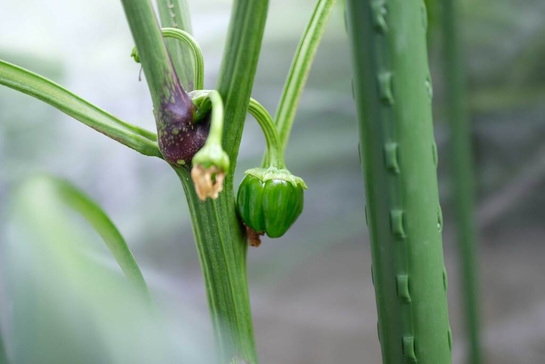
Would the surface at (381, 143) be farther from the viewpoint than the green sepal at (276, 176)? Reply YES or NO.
NO.
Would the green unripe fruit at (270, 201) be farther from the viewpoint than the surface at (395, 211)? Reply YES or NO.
YES.
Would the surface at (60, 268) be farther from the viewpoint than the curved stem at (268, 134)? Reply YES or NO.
NO.
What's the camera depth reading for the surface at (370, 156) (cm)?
14cm.
